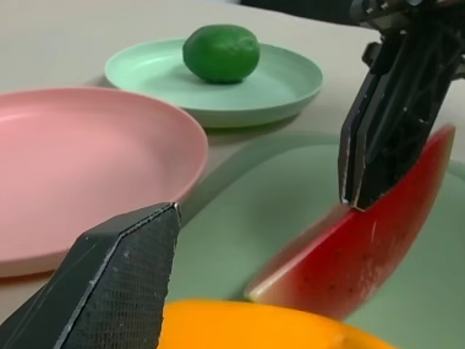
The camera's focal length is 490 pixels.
Looking at the picture, what's the actual width of the green fruit near (220,52)? In centimetres, please. Digits only.
6.8
